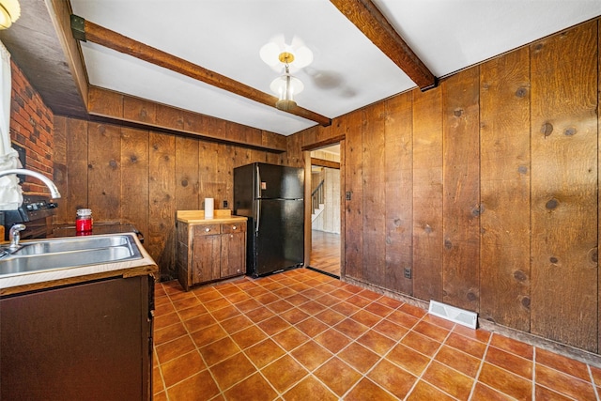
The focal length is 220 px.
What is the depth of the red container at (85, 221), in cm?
186.9
